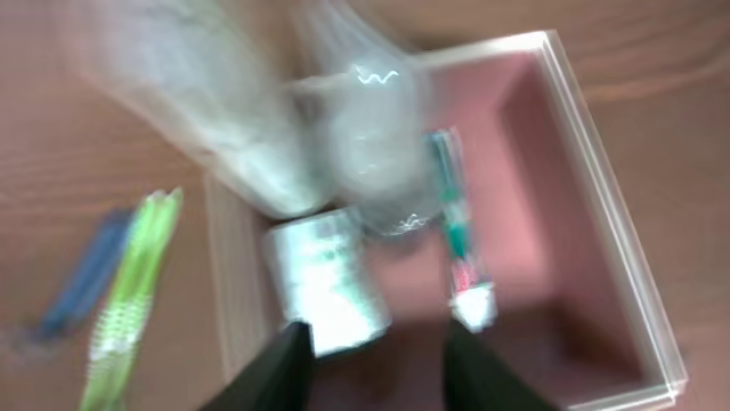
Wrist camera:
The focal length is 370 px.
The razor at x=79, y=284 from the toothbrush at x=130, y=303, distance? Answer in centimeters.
Around 4.6 centimeters.

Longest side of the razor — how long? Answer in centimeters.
Around 10.8 centimeters.

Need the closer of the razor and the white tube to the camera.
The white tube.

